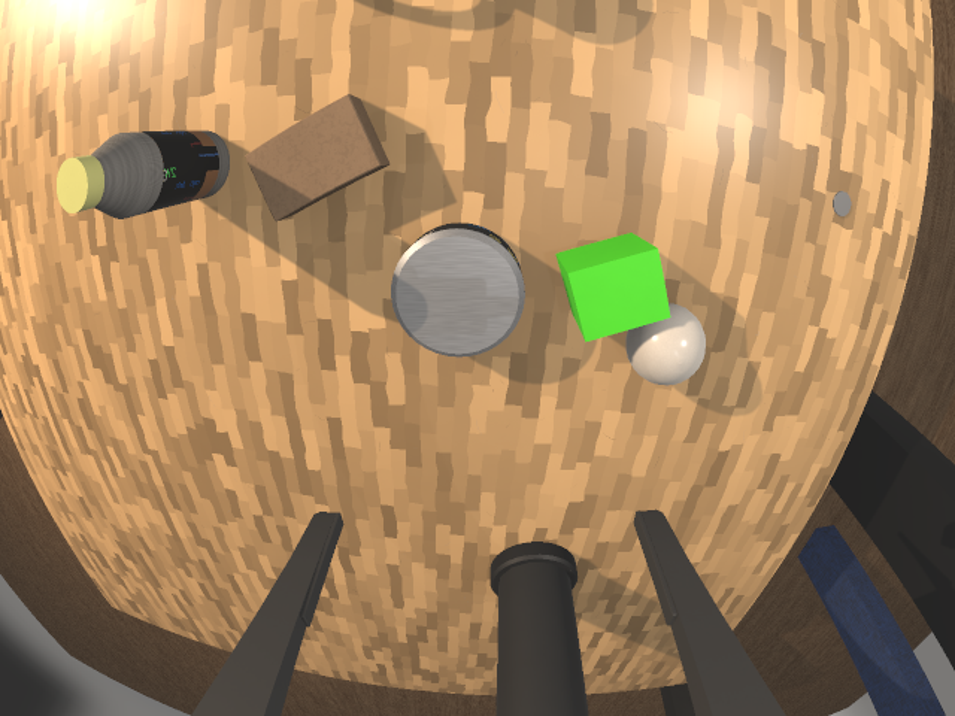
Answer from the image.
The fingertips will meet the coin after a gripper-frame move of 284 mm to the right, 89 mm up and 209 mm forward.
Comparing distances from the fingertips to the bottle and to the can, the shorter one belongs to the can.
In the left-right direction, the block located at (614, 285) is displaced from the claw by 73 mm to the right.
